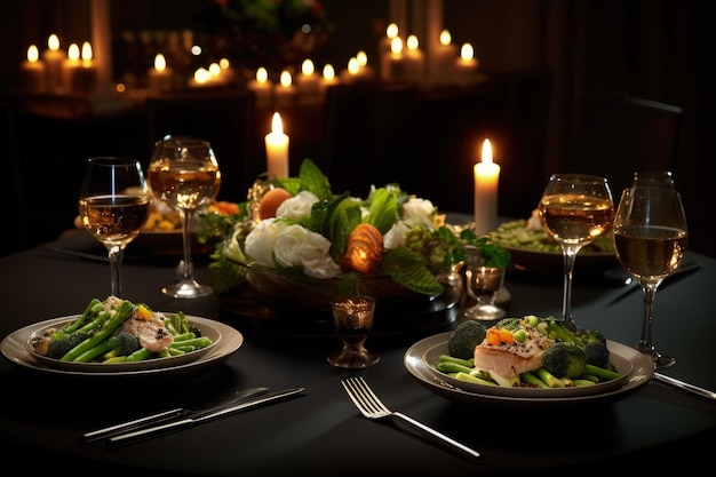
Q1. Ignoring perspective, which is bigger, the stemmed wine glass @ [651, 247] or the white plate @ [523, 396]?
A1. The white plate.

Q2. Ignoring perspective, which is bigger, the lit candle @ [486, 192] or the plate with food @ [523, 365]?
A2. The plate with food.

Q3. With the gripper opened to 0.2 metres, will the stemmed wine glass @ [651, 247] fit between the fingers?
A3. Yes.

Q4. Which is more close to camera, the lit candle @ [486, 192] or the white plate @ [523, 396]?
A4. The white plate.

